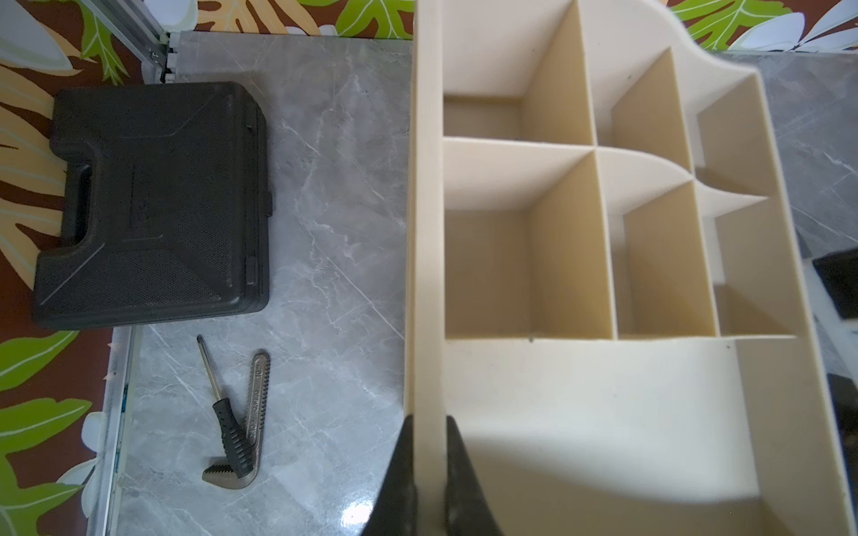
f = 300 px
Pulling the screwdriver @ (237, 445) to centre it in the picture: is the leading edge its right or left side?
right
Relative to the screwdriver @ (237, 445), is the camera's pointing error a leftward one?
no
